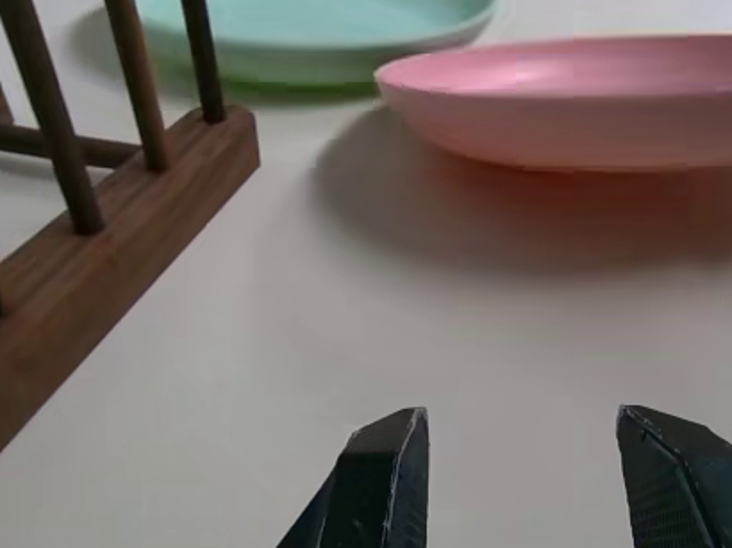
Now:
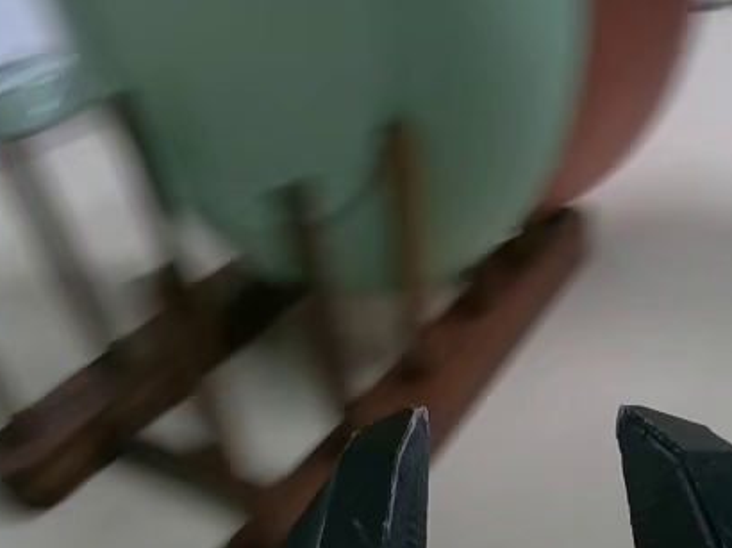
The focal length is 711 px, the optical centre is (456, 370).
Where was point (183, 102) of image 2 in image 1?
out of view
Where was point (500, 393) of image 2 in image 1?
[127, 330]
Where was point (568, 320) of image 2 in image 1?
[226, 238]
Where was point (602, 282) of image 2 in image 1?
[272, 194]
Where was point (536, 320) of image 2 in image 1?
[184, 240]
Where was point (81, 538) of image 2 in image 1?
out of view
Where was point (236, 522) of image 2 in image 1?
out of view
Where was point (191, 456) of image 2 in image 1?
out of view
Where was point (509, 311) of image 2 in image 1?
[136, 227]
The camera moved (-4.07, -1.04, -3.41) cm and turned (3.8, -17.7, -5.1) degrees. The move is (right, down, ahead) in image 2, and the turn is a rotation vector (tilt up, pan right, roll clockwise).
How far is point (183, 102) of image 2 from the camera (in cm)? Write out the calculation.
Match in image 1: out of view, so can't triangulate
Estimated depth ≈ 20.9 cm
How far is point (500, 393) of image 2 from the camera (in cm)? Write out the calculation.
Match in image 1: (127, 330)
Lens distortion: small
With the camera's turn undone = (127, 330) rotated by (-3.8, 17.7, 5.1) degrees = (370, 362)
Parallax in x = 370 − 500 = -130 px
Pixels from centre = 370 − 456 = -86 px
Depth = (focal length × move right − pixels from centre × move ahead) / parallax = (711 × (-4.07) − (-86) × (-3.41)) / (-130) = (-2893.77 − 293.26) / (-130) = -3187.03 / (-130) = 24.5 cm
